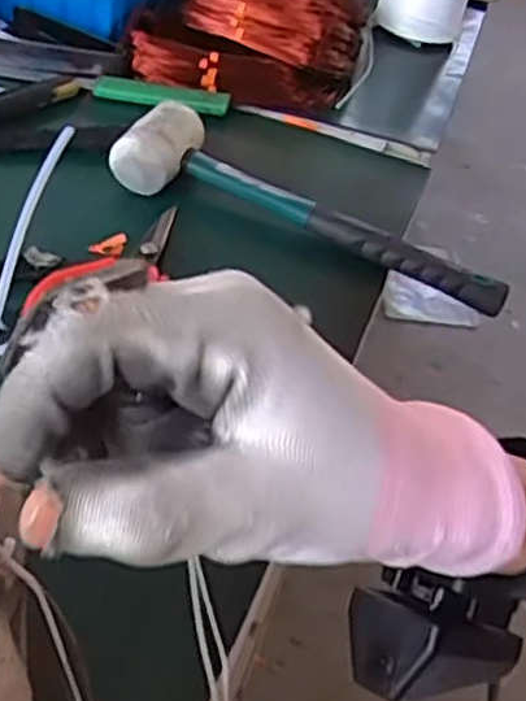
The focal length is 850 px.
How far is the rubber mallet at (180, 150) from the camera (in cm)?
60.7
